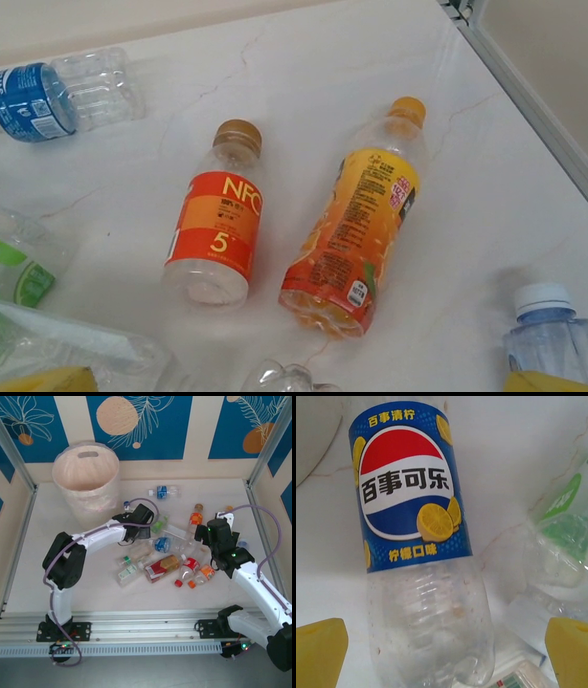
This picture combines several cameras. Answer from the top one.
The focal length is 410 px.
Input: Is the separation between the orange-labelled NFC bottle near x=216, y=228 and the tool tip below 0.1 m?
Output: no
